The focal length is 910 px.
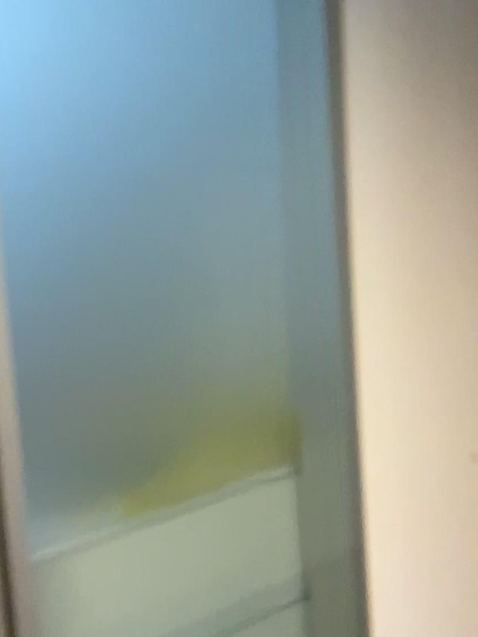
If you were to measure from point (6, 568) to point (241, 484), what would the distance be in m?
0.38

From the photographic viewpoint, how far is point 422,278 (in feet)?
3.83

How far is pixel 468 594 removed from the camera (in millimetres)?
1309

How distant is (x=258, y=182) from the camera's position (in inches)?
43.5

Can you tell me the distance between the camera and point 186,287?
1.07 metres

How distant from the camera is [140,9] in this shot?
1.01 metres

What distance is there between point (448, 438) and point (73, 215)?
60 cm

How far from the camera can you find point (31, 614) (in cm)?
93

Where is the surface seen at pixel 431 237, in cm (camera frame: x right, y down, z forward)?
(25, -11, 117)

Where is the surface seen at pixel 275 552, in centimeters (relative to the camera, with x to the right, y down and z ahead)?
(5, 30, 118)

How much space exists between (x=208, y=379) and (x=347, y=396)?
185 millimetres

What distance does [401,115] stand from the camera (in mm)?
1124

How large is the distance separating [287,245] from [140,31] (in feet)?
1.03

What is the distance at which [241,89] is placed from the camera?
1.09 m

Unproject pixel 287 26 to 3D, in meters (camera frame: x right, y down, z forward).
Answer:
(0.06, -0.36, 1.09)

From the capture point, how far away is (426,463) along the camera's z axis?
122cm

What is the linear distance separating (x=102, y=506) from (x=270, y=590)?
274mm

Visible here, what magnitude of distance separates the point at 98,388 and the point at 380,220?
0.40 m
